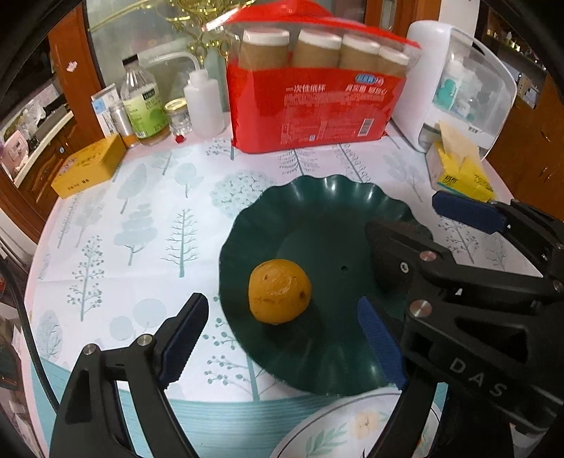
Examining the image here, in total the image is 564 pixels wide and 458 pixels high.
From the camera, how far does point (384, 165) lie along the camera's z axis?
322 mm

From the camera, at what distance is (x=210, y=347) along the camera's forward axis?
18.1 cm

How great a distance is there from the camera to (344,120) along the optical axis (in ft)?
0.965

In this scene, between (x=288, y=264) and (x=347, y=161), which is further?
(x=347, y=161)

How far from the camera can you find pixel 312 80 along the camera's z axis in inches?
8.53

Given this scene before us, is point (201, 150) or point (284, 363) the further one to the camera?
point (201, 150)

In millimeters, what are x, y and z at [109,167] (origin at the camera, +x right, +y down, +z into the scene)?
(-325, -136, 299)

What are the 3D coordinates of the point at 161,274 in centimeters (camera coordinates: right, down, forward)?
(-13.5, 4.1, 21.7)

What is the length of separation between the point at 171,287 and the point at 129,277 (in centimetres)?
6.5

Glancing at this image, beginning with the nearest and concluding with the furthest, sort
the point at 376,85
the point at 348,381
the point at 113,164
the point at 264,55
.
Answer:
the point at 348,381 → the point at 264,55 → the point at 376,85 → the point at 113,164

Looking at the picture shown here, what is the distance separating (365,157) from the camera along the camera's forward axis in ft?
1.080

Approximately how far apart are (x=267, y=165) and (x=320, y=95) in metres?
0.130

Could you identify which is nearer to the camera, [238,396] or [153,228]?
[238,396]

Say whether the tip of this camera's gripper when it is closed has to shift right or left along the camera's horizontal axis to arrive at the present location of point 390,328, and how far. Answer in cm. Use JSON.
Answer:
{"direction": "right", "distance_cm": 4.6}

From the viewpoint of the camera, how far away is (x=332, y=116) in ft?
0.921

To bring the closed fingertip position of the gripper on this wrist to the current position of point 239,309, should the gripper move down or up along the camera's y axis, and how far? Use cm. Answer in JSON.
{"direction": "down", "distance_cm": 2.7}

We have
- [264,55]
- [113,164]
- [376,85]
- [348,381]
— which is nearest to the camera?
[348,381]

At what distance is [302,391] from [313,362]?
0.033 meters

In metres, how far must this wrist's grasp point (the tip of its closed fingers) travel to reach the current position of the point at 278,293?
0.030

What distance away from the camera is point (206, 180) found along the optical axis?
294 millimetres

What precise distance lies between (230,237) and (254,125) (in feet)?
0.546

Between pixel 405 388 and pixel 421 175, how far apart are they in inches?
14.59

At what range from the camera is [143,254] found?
0.230 metres

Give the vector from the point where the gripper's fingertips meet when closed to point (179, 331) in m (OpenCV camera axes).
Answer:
(-0.043, 0.004, -0.052)

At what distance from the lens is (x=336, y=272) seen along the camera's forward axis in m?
0.216

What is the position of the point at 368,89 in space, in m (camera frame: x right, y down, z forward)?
(0.128, -0.219, 0.243)

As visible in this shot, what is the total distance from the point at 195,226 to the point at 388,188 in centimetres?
27.7
